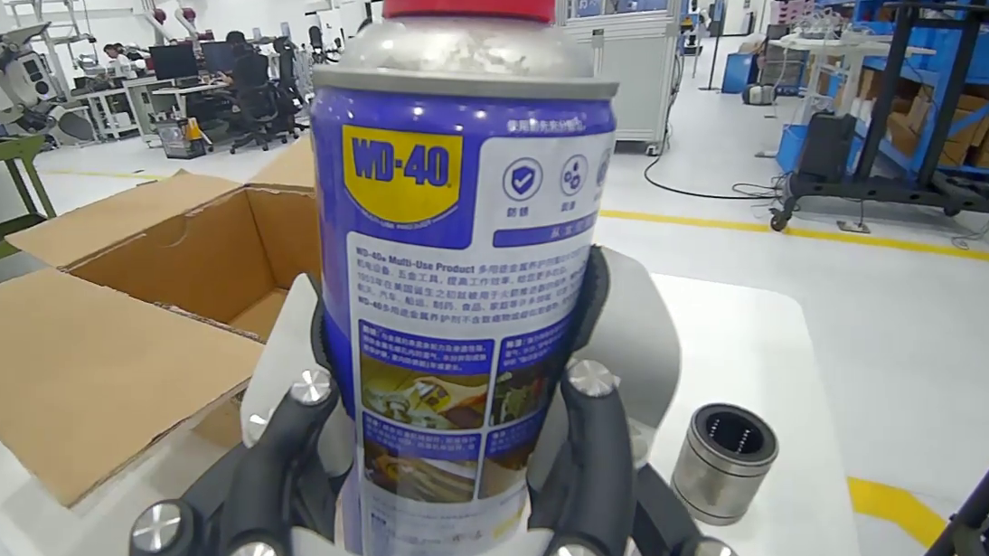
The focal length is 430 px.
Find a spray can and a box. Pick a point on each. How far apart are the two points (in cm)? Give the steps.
Spray can: pixel (456, 225), depth ≈ 7.3 cm
Box: pixel (144, 282), depth ≈ 44.7 cm
Gap across the image ≈ 31.2 cm
Depth gap = 44.7 - 7.3 = 37.4 cm
Distance = √(gap across the image² + depth gap²) = √(31.2² + 37.4²) = 48.7 cm
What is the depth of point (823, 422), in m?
0.342
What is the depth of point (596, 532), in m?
0.061
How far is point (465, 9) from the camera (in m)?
0.071
